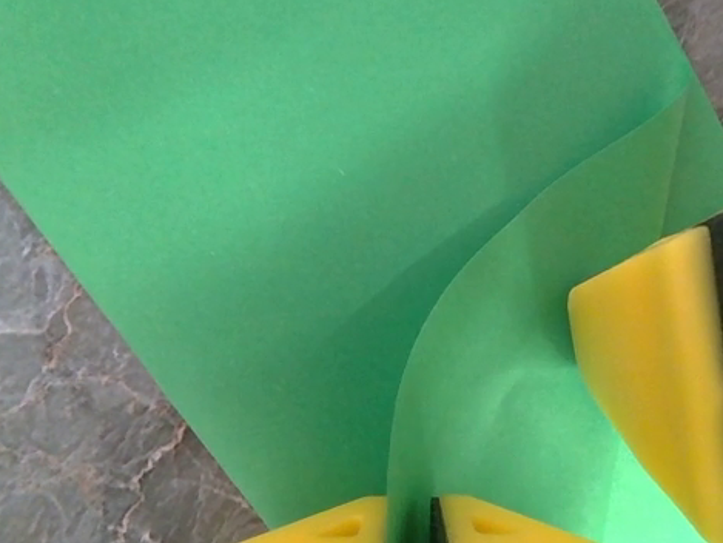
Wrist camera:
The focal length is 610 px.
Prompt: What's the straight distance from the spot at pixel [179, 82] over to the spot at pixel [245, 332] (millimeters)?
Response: ~36 millimeters

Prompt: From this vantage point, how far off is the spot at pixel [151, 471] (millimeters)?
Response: About 88 millimeters.

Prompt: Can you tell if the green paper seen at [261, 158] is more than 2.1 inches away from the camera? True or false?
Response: true

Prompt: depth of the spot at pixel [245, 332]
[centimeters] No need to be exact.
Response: Roughly 9 centimeters.

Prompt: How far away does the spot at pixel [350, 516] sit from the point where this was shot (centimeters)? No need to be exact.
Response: Depth: 8 centimeters.

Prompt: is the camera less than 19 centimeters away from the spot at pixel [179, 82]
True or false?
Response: true

